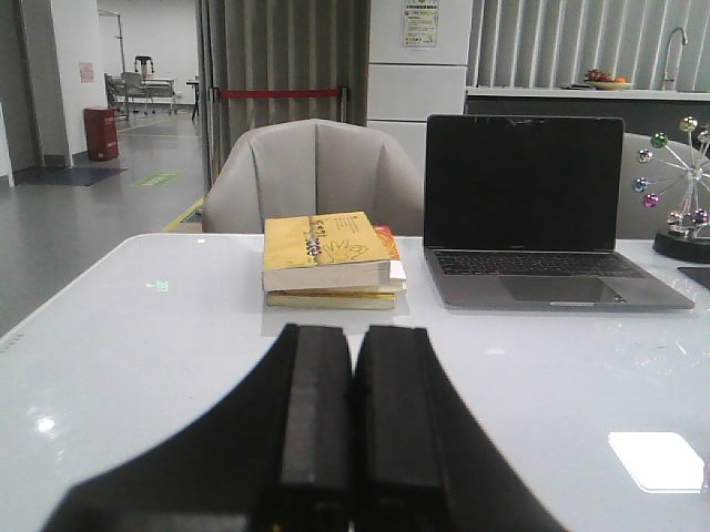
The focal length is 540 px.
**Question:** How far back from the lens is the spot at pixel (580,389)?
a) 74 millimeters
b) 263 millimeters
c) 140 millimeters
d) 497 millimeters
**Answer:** d

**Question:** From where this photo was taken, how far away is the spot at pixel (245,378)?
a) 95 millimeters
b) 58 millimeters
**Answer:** a

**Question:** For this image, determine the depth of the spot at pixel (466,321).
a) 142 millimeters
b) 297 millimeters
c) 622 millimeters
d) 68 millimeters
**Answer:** c

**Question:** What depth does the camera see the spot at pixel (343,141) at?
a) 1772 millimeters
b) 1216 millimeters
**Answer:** b

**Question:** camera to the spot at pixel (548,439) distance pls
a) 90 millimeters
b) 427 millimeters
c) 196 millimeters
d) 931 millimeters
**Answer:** b

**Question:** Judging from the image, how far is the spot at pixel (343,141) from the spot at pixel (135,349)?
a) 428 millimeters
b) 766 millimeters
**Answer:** b

